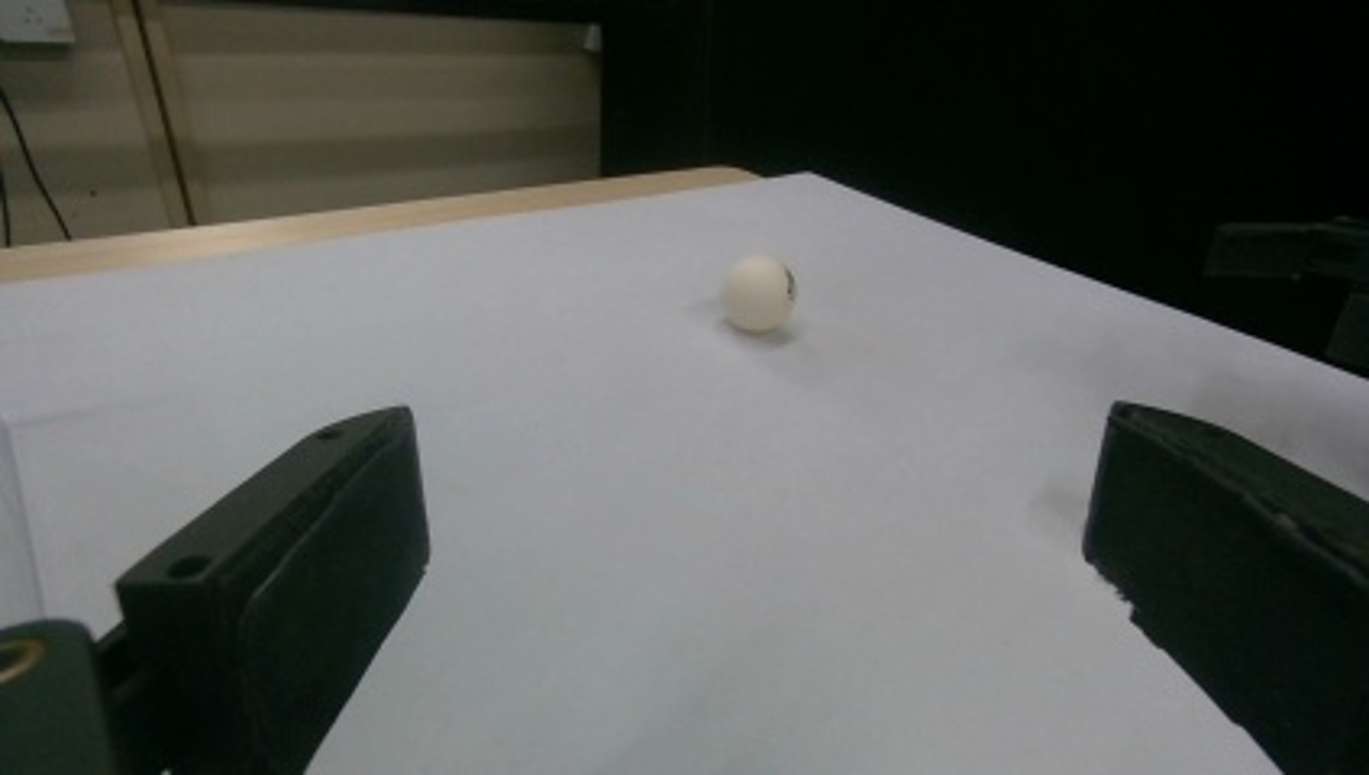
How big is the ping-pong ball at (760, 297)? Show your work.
Physical size ≈ 3.8 cm
Edges: (760, 256), (760, 330)
Size in the image = 330 - 256 = 74 px
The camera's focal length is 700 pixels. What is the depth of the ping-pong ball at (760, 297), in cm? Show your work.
Distance from the camera = focal length * physical size / size in the image = 700 * 3.8 / 74 = 35.9 cm
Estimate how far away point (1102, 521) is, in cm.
8.1
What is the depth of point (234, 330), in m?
0.31
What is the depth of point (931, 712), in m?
0.20
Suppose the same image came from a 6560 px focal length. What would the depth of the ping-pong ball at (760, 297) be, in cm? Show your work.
Distance from the camera = focal length * physical size / size in the image = 6560 * 3.8 / 74 = 336.9 cm
